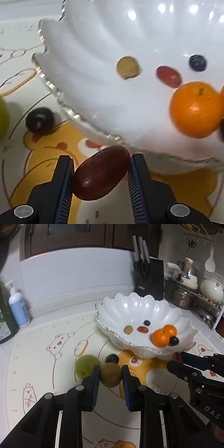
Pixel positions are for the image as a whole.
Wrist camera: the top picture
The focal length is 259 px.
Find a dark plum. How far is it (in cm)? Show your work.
Pixel: (40, 120)
Opposite edges: (36, 108), (45, 136)
Size in the image = sqrt((45 - 36)^2 + (136 - 108)^2) = 29 px
Actual size ≈ 2.6 cm
Distance = focal length * actual size / size in the image = 259 * 2.6 / 29 = 23.2 cm
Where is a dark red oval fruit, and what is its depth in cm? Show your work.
Pixel: (101, 173)
Opposite edges: (87, 159), (115, 187)
Size in the image = sqrt((115 - 87)^2 + (187 - 159)^2) = 40 px
Actual size ≈ 1.8 cm
Distance = focal length * actual size / size in the image = 259 * 1.8 / 40 = 11.7 cm
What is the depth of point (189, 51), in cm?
30.6
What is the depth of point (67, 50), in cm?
26.4
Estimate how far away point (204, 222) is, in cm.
6.9
